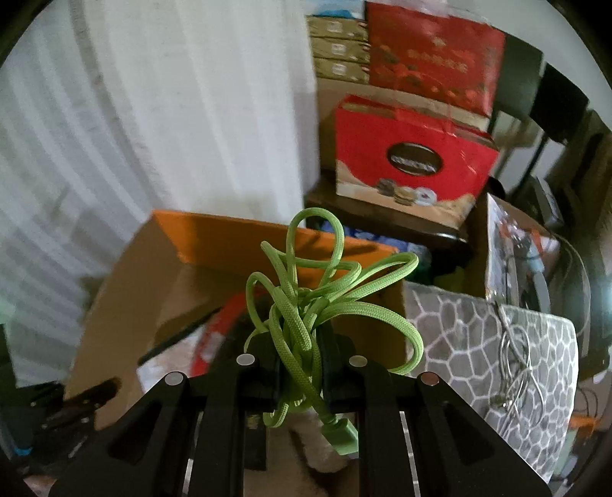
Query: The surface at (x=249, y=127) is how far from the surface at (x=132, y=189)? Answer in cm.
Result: 17.7 cm.
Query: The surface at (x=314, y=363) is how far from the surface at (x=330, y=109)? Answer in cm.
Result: 53.8 cm.
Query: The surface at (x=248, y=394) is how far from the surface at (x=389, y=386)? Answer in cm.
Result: 4.6 cm.
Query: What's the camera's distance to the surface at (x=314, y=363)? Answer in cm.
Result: 8.6 cm.
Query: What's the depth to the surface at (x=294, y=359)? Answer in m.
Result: 0.084 m.
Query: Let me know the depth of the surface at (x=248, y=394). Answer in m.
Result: 0.066 m.
